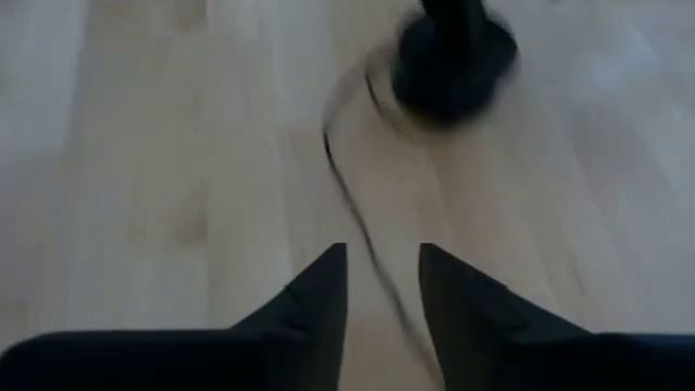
Report the horizontal and vertical correction that brings the gripper in line with the small black puck-like spool at (457, 47).
A. 2.0in left / 2.6in down B. 2.0in right / 2.6in up C. 2.0in left / 2.6in up D. 2.0in right / 2.6in down
B
Moving forward 7in along where it's aimed, does the hand stay short of the small black puck-like spool at (457, 47)?
A. No B. Yes
A
